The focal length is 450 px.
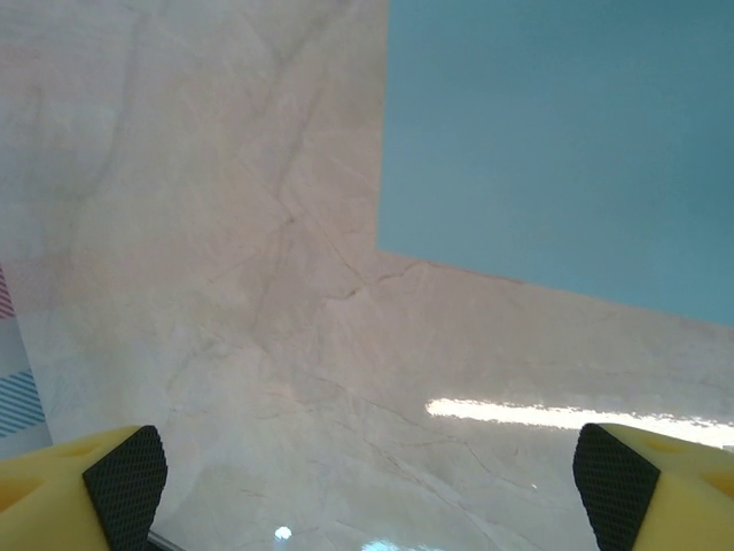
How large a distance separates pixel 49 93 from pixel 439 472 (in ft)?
1.533

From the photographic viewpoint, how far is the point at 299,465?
0.292 meters

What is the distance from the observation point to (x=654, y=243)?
0.145 metres

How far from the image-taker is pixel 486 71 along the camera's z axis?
167 mm

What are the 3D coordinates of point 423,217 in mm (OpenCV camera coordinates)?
(27, -26, 196)

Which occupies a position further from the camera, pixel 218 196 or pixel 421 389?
pixel 218 196

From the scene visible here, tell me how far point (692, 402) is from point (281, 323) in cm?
20.2

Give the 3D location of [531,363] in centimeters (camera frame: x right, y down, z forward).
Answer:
(6.8, 3.4, 17.9)

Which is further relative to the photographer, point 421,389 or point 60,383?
point 60,383

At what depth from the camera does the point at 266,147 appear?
249mm

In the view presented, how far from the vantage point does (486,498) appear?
0.206m

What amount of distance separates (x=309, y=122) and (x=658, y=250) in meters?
0.163

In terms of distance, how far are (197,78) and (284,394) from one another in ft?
0.665

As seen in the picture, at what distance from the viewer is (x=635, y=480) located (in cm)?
7.3

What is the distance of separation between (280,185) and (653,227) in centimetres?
17.7

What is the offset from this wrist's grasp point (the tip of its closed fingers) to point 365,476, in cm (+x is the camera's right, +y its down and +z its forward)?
(0.1, 7.8, 16.2)

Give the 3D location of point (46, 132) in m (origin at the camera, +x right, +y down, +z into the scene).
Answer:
(-0.313, -0.143, 0.443)

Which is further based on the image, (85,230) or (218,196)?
(85,230)

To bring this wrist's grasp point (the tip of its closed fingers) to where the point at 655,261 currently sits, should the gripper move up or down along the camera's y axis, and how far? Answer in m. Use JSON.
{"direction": "up", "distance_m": 0.040}

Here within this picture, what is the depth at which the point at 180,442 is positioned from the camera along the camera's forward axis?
395 millimetres

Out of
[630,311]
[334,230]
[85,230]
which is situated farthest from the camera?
[85,230]

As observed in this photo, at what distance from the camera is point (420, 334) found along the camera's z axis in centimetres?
21.1

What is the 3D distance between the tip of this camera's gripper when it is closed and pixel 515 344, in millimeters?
108

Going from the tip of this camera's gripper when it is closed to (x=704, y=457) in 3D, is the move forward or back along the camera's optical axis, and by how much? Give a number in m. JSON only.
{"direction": "back", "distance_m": 0.021}

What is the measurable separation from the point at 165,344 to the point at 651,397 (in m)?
0.344

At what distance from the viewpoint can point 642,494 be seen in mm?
71

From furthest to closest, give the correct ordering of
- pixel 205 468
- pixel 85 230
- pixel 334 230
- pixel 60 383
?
1. pixel 60 383
2. pixel 85 230
3. pixel 205 468
4. pixel 334 230
